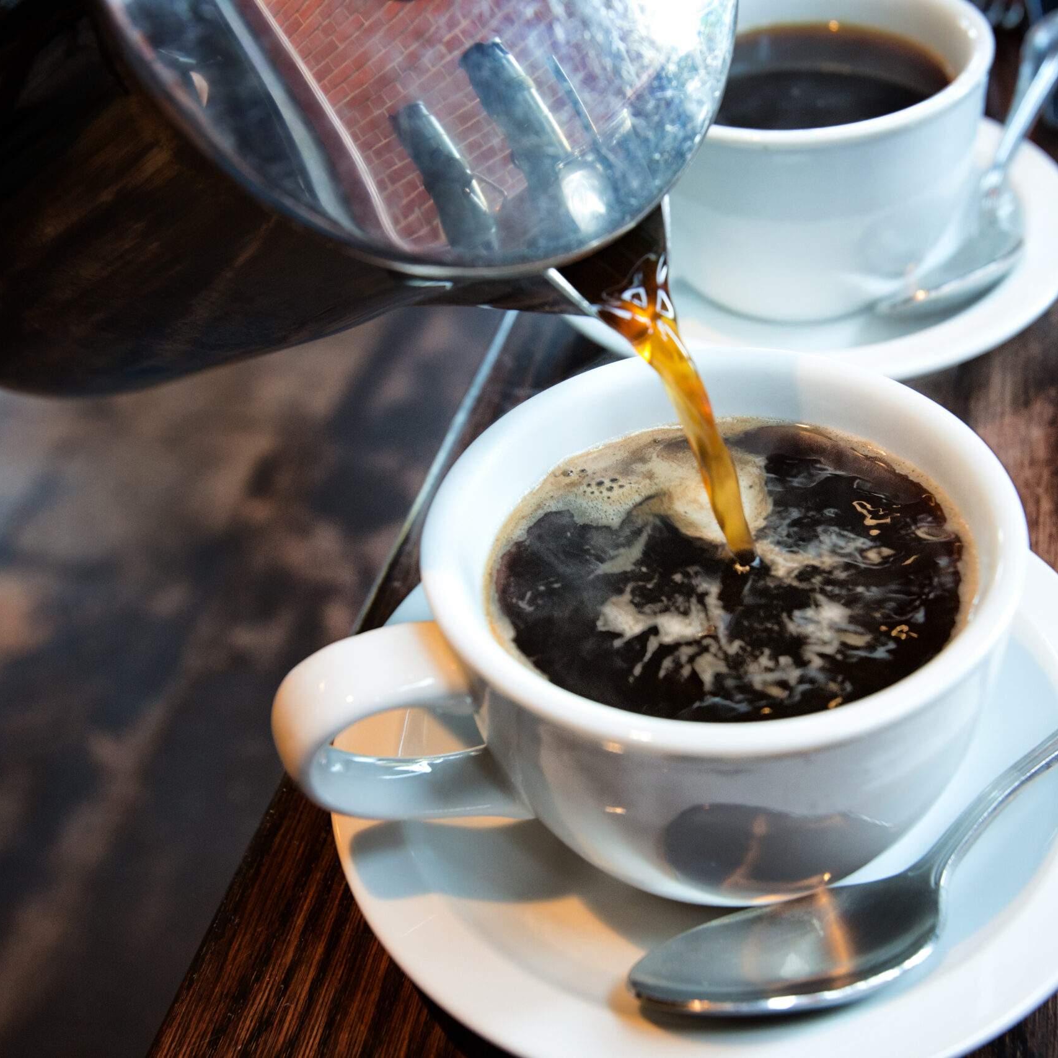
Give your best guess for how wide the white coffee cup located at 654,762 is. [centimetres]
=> About 8.6 cm.
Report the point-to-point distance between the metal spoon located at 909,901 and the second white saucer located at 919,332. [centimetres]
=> About 18.0 cm.
